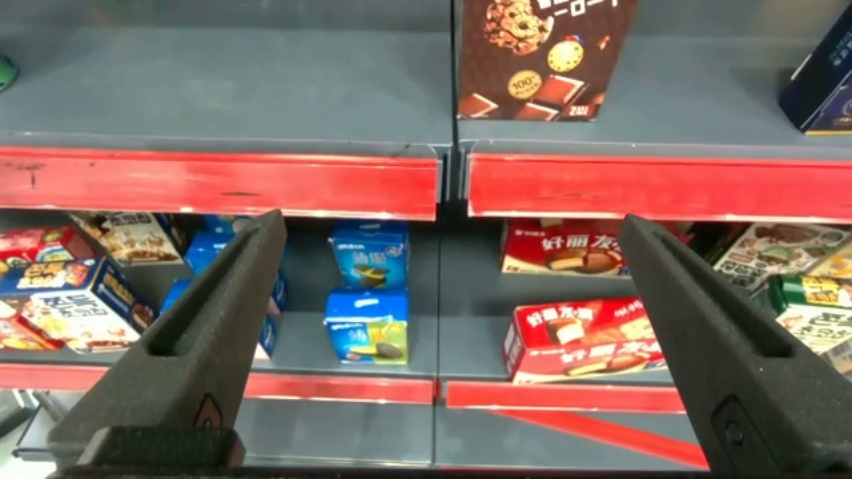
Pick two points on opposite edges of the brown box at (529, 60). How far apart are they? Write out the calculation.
True size ≈ 9.1 cm
Opposite edges: (461, 60), (617, 60)
Size in the image = 617 - 461 = 156 px
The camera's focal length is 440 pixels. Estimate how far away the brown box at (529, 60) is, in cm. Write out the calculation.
Depth = focal length × true size / size in the image = 440 × 9.1 / 156 = 25.7 cm
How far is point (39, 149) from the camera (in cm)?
27.4
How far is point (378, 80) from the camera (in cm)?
32.0
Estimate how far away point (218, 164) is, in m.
0.276
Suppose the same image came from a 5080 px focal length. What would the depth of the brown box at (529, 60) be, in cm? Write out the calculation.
Depth = focal length × true size / size in the image = 5080 × 9.1 / 156 = 296.3 cm
